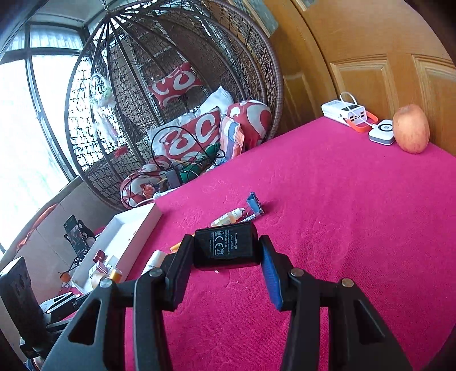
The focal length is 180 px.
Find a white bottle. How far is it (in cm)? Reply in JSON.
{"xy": [230, 218], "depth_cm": 28.3}
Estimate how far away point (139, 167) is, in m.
0.918
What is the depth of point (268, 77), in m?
0.543
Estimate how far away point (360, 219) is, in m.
0.168
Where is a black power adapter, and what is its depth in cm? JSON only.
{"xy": [230, 246], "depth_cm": 11.1}
